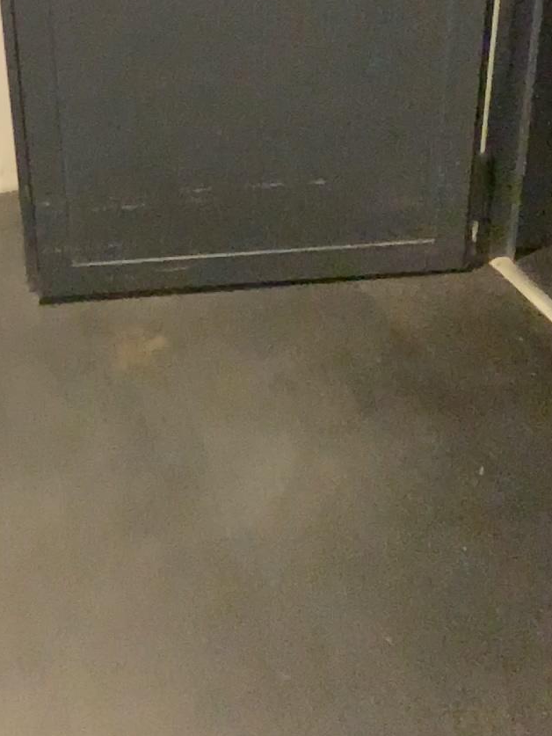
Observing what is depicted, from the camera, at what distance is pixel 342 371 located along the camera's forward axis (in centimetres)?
256

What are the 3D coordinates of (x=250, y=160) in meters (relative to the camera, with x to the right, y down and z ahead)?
(-0.05, -0.39, 2.61)

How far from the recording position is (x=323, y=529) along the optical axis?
7.31 feet

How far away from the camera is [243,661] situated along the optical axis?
2011 millimetres

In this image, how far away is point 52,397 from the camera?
2503 millimetres

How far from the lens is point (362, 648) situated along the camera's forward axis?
203 cm

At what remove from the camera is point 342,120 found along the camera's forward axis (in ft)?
8.50

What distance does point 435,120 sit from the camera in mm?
2640

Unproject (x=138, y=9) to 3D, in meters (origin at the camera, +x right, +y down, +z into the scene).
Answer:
(-0.24, -0.63, 2.40)

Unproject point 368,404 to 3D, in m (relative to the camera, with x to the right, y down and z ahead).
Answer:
(0.16, 0.06, 2.48)

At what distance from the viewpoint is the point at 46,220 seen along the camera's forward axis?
8.60 ft

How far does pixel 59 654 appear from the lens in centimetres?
202
